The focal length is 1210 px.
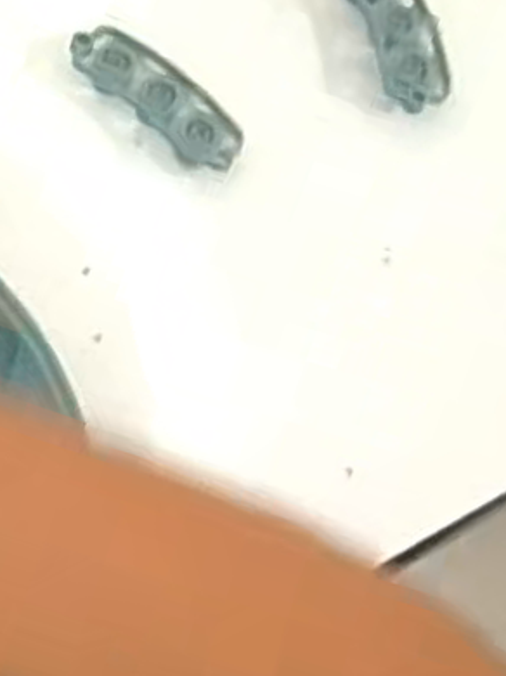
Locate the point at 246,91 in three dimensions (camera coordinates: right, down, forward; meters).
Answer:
(-0.003, -0.086, 0.427)

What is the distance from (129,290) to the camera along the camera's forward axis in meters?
0.40

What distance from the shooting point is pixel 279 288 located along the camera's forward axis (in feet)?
1.31

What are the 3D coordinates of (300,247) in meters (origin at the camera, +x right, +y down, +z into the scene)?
(0.015, -0.030, 0.406)

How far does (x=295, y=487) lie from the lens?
14.80 inches

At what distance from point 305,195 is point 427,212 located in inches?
1.62

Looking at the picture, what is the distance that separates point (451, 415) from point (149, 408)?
0.10 metres

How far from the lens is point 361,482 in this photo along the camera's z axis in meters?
0.38

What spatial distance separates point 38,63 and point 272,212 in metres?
0.10

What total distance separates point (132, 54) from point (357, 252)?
103 millimetres

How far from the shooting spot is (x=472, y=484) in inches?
14.98

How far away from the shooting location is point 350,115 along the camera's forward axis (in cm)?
43.0

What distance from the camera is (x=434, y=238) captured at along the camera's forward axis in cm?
41.3

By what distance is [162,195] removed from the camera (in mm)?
410

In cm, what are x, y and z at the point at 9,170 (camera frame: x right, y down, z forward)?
(-8.3, -5.7, 40.8)

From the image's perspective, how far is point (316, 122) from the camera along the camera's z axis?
42.6 centimetres

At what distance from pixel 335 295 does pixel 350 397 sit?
0.04 meters

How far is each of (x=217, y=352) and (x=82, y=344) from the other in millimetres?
44
